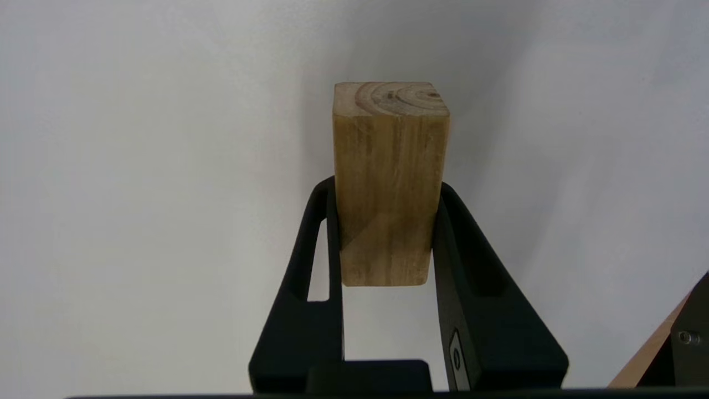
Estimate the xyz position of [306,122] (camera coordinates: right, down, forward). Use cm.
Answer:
(-2.0, -3.0, 13.3)

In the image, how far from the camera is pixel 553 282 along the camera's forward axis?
172mm

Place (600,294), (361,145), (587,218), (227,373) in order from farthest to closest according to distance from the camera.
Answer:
(227,373) > (600,294) > (587,218) > (361,145)

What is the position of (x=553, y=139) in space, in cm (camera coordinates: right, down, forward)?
(7.3, -2.4, 13.4)

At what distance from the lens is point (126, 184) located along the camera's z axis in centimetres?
14.9

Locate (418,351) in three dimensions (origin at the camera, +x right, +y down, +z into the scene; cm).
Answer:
(3.3, 8.3, 20.2)

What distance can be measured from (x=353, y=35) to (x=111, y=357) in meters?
0.23

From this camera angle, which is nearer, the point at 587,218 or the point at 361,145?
the point at 361,145

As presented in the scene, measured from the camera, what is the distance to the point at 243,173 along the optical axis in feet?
0.47

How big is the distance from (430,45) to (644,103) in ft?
0.27

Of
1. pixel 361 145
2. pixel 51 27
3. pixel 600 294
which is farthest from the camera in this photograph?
pixel 600 294

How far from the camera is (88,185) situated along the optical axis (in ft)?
0.49

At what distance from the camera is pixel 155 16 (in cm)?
11.5

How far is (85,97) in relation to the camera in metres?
0.13

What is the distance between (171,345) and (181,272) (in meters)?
0.06

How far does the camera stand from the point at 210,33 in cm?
11.8

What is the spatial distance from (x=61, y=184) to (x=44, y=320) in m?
0.10

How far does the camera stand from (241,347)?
20.5 centimetres

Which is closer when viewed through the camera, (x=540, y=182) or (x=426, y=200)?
(x=426, y=200)

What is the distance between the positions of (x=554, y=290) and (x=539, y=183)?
0.209 ft

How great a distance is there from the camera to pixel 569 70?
0.12 m

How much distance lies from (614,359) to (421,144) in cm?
20.1

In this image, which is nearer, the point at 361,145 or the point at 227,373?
the point at 361,145
